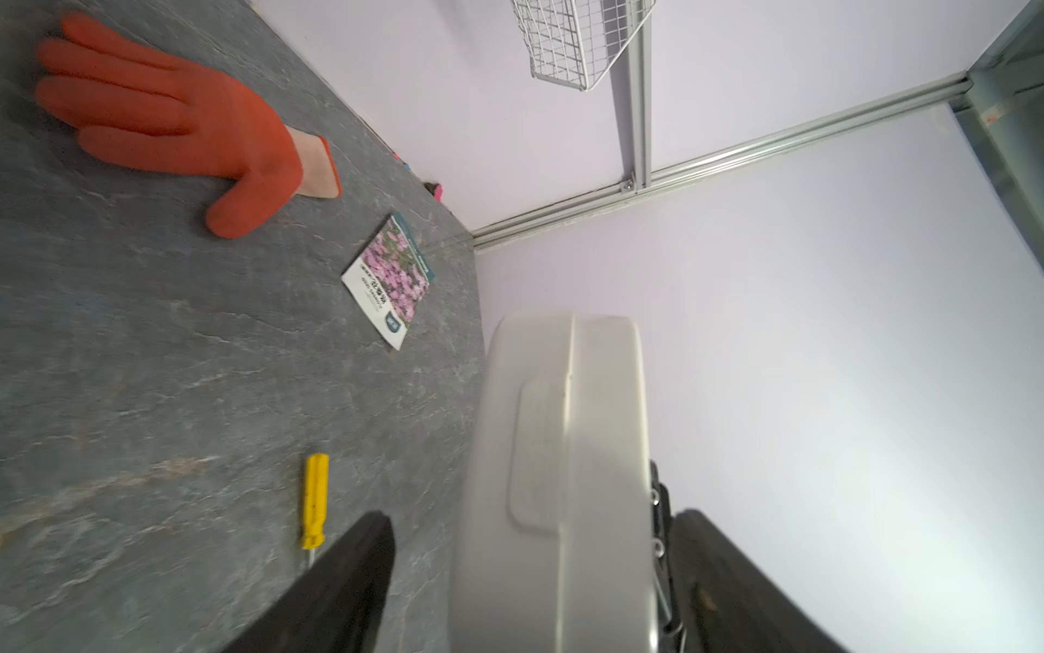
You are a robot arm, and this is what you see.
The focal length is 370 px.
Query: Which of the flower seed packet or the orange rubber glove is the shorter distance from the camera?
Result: The nearer one is the orange rubber glove.
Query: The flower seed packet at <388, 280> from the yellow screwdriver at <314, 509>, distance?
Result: About 263 millimetres.
